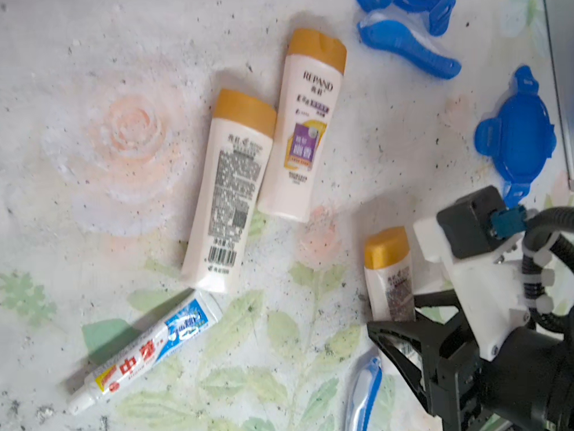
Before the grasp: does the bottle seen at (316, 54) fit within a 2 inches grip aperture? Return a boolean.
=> true
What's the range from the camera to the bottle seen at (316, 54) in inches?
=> 10.3 inches
